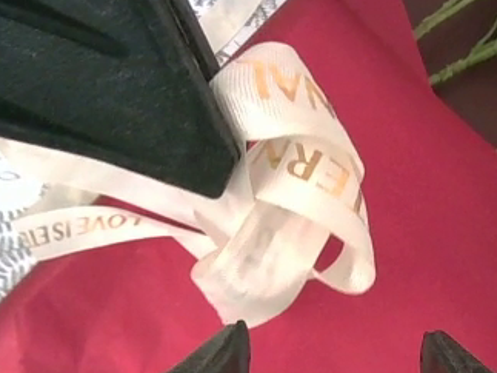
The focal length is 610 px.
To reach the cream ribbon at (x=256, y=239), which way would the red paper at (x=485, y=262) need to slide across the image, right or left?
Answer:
left
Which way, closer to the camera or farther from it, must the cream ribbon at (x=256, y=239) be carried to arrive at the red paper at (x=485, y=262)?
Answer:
farther
